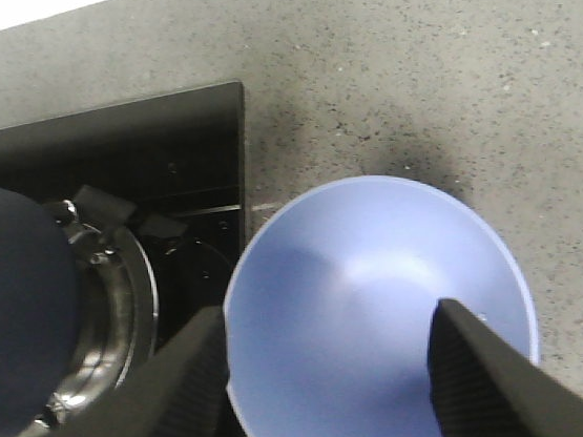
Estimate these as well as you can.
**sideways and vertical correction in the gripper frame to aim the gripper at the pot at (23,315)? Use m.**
To line the gripper up with the pot at (23,315) in its own frame, it should move 0.151 m to the left and 0.073 m down.

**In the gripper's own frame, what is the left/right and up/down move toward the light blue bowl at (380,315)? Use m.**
To center the light blue bowl at (380,315) on the tool axis, the gripper moves 0.030 m to the right and 0.098 m down.

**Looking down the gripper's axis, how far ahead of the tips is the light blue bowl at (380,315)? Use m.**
0.160 m more.

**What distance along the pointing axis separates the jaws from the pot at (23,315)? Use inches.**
Around 4.9 in to go.

